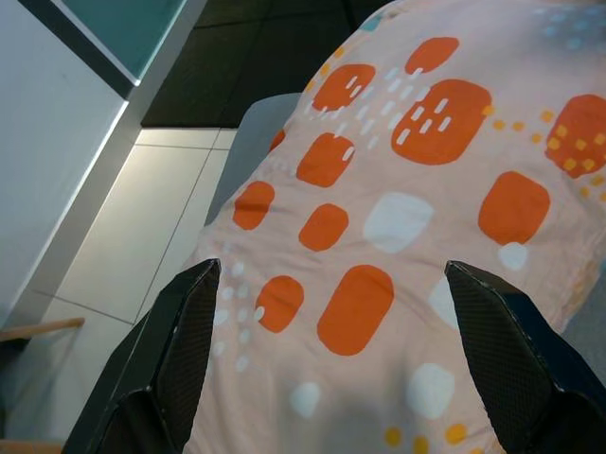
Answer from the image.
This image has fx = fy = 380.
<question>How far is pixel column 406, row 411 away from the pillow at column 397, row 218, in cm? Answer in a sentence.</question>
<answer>A straight line from pixel column 406, row 411 to the pillow at column 397, row 218 would be 14.9 centimeters long.</answer>
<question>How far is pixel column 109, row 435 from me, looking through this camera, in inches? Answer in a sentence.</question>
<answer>The distance between the lens and pixel column 109, row 435 is 2.4 inches.</answer>
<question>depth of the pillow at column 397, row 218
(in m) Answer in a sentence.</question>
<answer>The pillow at column 397, row 218 is at a depth of 0.328 meters.</answer>
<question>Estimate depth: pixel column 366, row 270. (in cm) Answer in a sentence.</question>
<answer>The camera sees pixel column 366, row 270 at a depth of 31.8 centimeters.</answer>
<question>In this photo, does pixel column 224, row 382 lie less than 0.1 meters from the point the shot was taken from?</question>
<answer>no</answer>
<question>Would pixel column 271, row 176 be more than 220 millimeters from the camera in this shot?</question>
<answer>yes</answer>
